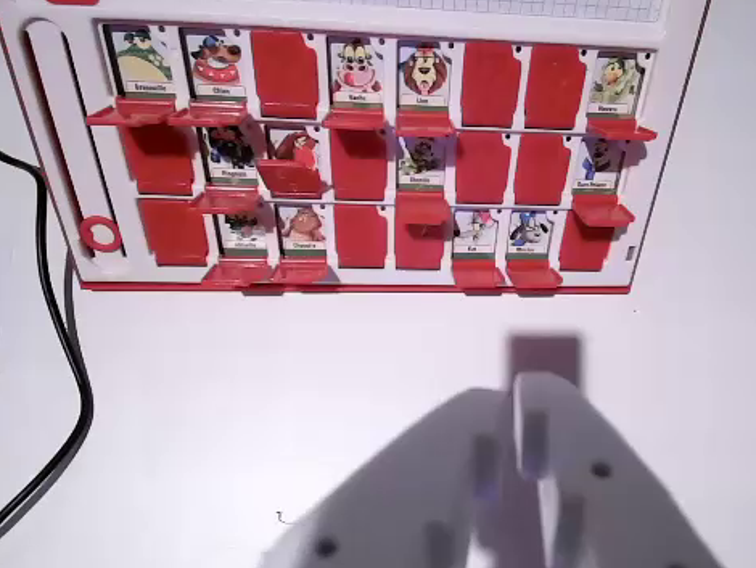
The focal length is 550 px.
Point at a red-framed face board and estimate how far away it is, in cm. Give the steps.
Position in the image: (234, 144)
Endpoints: (32, 129), (671, 129)
Apparent size = 671 − 32 = 639 px
Physical size ≈ 30.0 cm
Distance = focal length × physical size / apparent size = 550 × 30.0 / 639 = 25.8 cm
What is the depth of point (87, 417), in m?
0.29
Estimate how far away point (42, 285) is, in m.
0.30
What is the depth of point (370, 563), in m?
0.06
